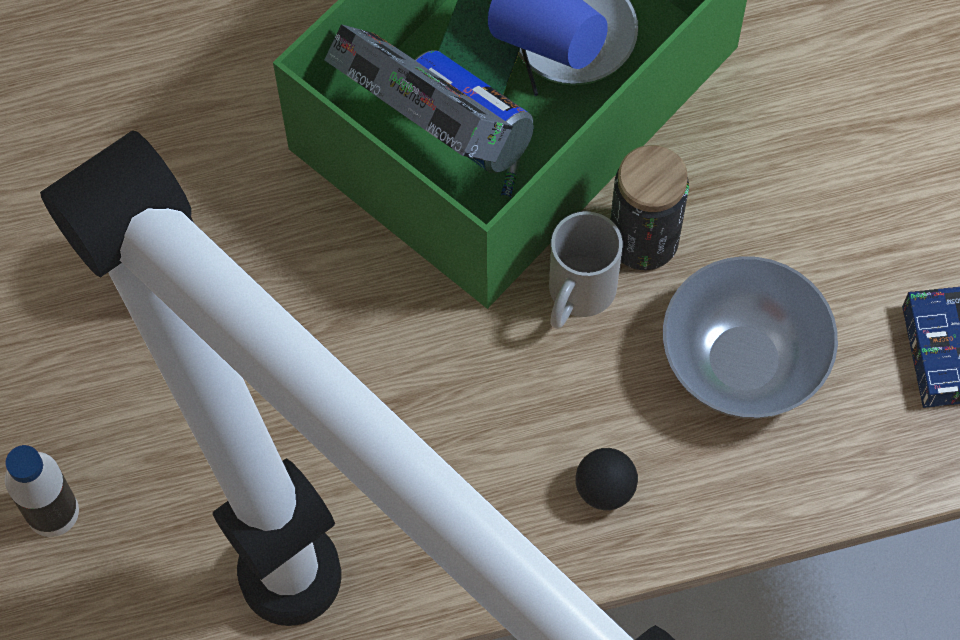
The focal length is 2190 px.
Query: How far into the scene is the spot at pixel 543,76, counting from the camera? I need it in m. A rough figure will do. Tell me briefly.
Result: It's 2.1 metres away.
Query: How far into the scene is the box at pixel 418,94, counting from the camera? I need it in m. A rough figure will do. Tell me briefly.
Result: It's 2.0 metres away.
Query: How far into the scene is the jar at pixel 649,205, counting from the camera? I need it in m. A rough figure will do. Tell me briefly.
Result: It's 2.0 metres away.
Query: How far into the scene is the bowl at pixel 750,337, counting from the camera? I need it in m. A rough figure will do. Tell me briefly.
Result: It's 2.1 metres away.
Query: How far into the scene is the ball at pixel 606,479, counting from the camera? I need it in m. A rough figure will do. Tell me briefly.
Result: It's 2.0 metres away.
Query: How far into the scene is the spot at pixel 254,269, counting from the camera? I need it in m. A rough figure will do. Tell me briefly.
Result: It's 2.1 metres away.
